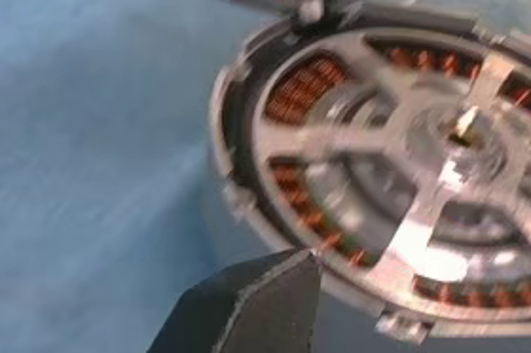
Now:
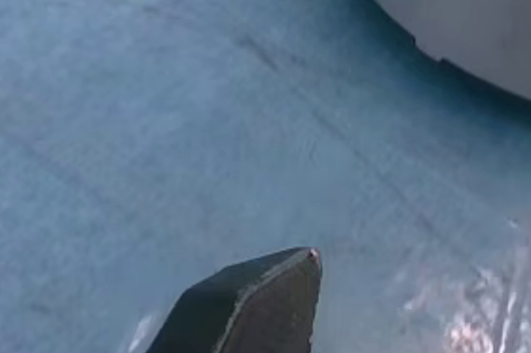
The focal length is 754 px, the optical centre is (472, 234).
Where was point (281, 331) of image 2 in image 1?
on the gripper
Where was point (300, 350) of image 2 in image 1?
on the gripper
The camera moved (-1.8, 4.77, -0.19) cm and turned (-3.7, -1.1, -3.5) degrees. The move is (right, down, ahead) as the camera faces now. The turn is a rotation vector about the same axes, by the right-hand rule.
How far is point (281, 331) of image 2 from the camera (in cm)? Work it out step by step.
Match in image 1: it moves with the camera, so can't triangulate
Depth: about 8.8 cm
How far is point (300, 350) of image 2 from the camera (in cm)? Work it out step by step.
Match in image 1: it moves with the camera, so can't triangulate
Depth: about 9.4 cm
